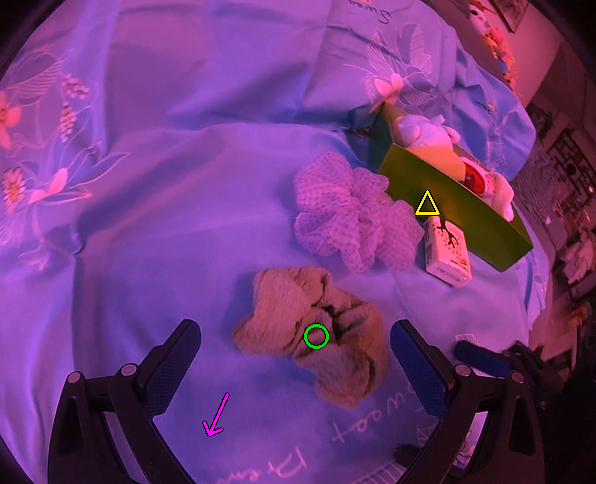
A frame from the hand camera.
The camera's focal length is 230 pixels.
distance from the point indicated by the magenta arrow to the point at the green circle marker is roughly 90mm
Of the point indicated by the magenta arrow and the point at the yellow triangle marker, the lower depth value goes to the point indicated by the magenta arrow.
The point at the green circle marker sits 123mm from the camera.
